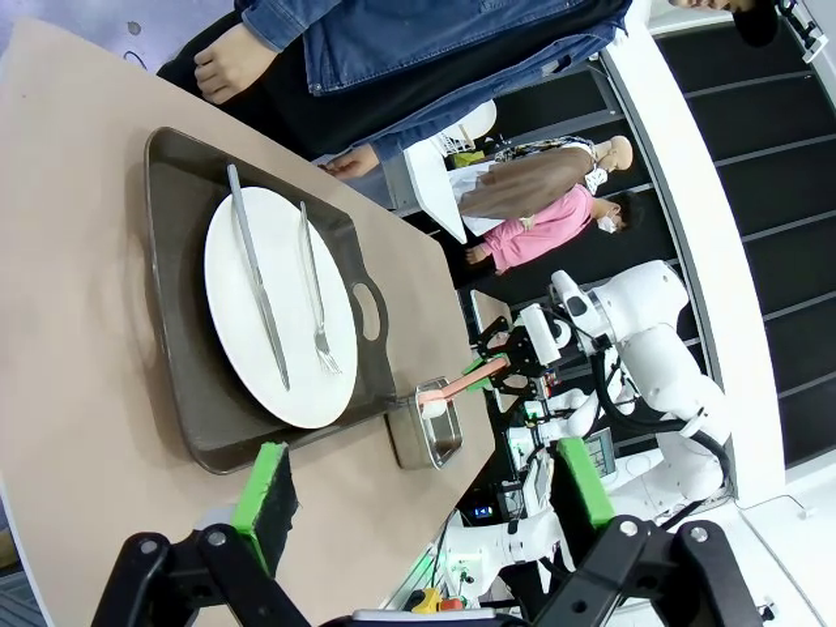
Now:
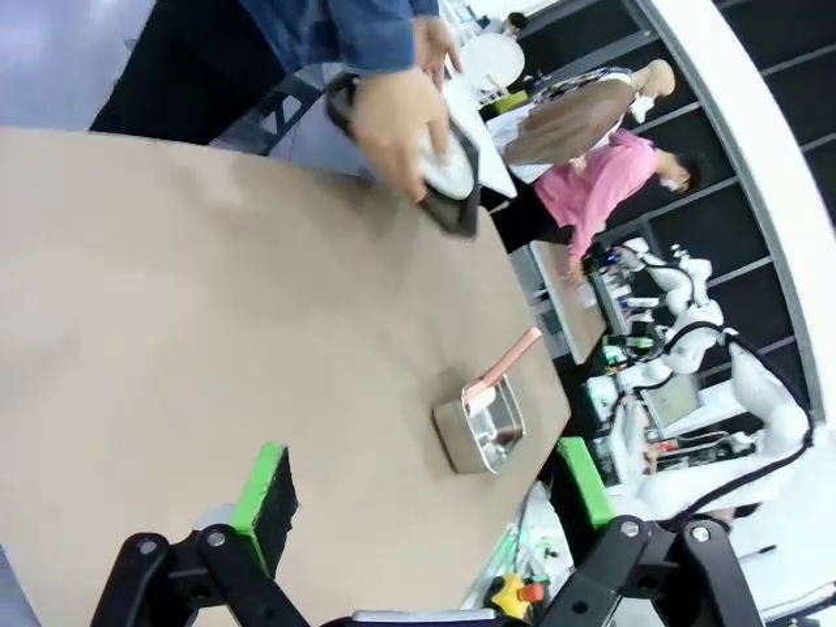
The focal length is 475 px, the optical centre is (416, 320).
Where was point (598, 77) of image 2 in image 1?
[562, 144]
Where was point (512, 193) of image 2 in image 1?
[462, 240]
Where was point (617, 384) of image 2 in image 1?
[535, 436]
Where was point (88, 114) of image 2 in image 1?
hidden
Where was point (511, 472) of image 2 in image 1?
[444, 483]
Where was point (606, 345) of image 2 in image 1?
[528, 400]
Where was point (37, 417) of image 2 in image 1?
[54, 301]
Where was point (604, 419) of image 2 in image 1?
[519, 469]
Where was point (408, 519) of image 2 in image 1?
[357, 497]
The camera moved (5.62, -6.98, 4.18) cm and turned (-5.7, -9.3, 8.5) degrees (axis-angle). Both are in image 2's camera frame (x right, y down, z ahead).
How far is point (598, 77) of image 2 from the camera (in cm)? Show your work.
Same point in image 1: (562, 144)
Lens distortion: too large to triangulate
Depth by eye ~ 186.1 cm
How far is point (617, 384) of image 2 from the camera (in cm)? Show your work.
Same point in image 1: (535, 436)
Lens distortion: too large to triangulate
Depth by eye ~ 205.2 cm
